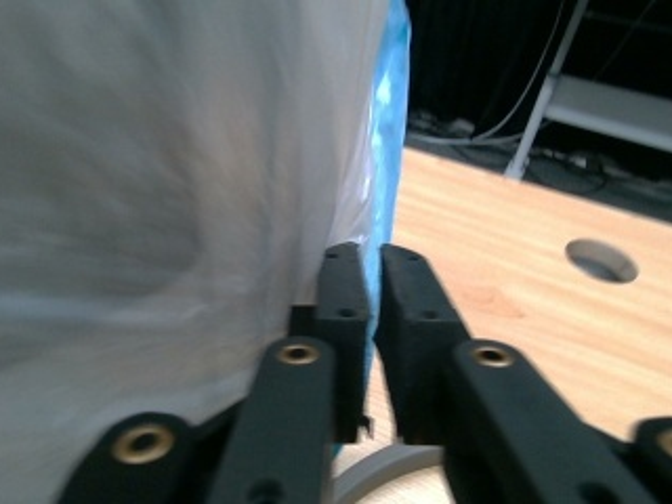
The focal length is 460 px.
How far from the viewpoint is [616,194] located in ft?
5.579

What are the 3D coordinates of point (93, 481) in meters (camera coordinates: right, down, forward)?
(-0.026, 0.025, 0.049)

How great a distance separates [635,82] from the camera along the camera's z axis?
5.033 feet

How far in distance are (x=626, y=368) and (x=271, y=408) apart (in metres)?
0.271

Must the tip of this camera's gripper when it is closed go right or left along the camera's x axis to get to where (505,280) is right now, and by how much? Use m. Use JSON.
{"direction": "right", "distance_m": 0.107}

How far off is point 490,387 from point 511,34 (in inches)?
76.73

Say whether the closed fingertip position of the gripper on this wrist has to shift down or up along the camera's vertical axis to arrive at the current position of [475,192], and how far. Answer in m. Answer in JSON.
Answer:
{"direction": "up", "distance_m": 0.058}

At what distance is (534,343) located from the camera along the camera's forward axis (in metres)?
0.268

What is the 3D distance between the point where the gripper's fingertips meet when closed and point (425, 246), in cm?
22.6

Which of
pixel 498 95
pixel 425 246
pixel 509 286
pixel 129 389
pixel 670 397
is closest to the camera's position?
pixel 129 389

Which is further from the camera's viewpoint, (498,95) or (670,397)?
(498,95)

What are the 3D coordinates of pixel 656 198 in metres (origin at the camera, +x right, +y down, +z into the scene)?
(1.188, -0.199, 1.701)

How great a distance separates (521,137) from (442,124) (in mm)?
354

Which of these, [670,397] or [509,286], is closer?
[670,397]

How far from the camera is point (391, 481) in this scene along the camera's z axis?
0.199m

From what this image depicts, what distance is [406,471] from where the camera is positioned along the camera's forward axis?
0.659ft

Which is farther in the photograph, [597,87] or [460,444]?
[597,87]

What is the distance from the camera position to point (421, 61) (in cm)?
193.8

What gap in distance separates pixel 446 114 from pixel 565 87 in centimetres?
55.8

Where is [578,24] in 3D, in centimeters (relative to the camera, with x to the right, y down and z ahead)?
(74.5, -70.1, 140.5)

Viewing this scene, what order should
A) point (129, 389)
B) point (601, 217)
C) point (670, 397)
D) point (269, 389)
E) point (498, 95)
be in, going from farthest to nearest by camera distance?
point (498, 95) > point (601, 217) > point (670, 397) > point (129, 389) > point (269, 389)

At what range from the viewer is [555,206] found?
15.36 inches

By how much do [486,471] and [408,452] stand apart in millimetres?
147

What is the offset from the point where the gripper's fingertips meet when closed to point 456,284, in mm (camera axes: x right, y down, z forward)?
(72, 15, 190)

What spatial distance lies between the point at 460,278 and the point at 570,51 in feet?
5.326

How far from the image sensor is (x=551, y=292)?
30.4cm

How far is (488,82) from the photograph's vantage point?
6.071ft
